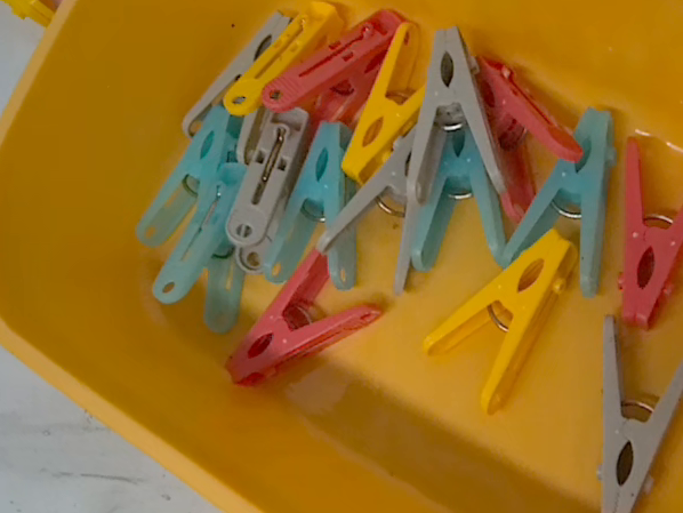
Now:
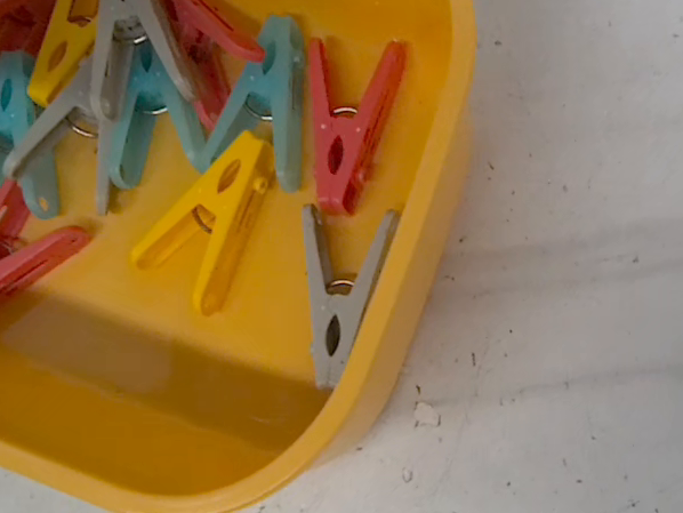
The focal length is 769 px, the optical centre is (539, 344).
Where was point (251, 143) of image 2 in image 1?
[557, 243]
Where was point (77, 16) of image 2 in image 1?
[394, 92]
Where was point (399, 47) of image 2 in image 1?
out of view
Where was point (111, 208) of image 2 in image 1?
[406, 287]
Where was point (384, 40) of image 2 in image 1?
out of view
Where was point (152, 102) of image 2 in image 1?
[458, 186]
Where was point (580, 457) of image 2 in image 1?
out of view
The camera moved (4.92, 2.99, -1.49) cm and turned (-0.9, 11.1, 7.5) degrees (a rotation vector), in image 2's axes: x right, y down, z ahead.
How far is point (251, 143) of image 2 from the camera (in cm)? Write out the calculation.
Match in image 1: (557, 243)
Lens distortion: small, but non-square pixels can throw off triangulation
Depth by eye ≈ 25.0 cm
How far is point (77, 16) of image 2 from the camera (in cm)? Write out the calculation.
Match in image 1: (394, 92)
Lens distortion: small, but non-square pixels can throw off triangulation
Depth by eye ≈ 27.2 cm
